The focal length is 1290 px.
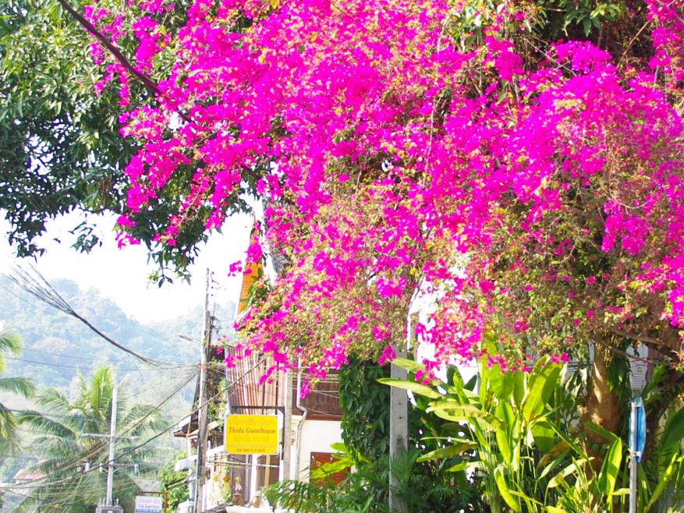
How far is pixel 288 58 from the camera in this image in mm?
12694

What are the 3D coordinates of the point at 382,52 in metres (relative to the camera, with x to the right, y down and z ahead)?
(0.38, -1.89, 11.93)

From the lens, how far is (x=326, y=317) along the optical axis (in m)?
12.6

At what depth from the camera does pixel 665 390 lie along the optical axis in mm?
12757

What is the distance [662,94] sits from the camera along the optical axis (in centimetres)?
1081

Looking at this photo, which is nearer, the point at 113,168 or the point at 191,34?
the point at 191,34

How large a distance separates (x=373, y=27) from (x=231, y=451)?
16014mm

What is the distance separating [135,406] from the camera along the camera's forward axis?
6079cm

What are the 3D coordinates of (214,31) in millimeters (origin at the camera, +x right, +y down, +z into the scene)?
(-1323, -2344, 13584)

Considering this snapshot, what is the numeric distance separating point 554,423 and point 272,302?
10.1 feet

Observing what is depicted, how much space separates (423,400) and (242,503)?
83.1ft

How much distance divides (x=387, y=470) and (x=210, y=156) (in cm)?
566

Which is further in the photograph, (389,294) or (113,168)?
(113,168)

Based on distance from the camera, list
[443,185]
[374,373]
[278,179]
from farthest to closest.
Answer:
[374,373]
[278,179]
[443,185]

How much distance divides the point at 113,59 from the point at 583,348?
22.4ft

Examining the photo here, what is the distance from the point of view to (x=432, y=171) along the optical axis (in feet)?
36.5

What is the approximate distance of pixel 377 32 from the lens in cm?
1198

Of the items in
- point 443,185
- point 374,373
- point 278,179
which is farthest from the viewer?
point 374,373

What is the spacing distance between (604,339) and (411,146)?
2575 mm

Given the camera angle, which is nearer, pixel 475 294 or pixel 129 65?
pixel 475 294

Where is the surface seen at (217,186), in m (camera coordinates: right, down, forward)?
(-1.28, -0.72, 13.41)

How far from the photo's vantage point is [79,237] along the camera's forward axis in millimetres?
19743

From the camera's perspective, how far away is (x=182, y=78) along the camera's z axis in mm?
14527
